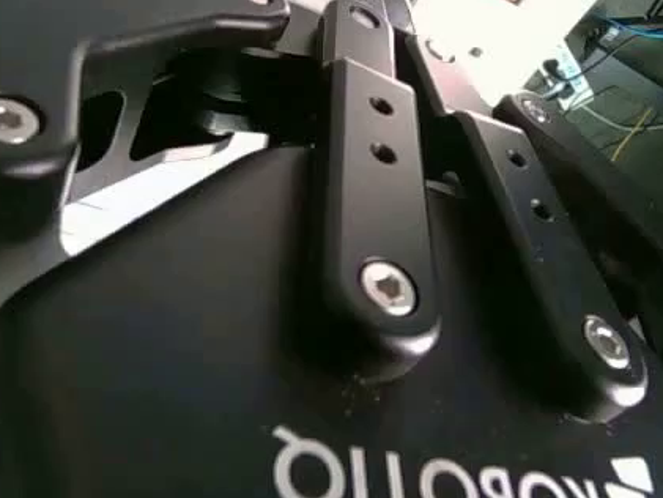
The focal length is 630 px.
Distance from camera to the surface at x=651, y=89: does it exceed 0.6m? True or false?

true

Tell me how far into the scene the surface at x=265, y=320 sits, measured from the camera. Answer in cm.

7.1cm

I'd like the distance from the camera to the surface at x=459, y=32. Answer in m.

0.357m

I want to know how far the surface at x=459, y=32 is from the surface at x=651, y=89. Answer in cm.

123.8cm

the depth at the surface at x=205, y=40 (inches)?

4.0in

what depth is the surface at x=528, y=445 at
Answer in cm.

7.3cm

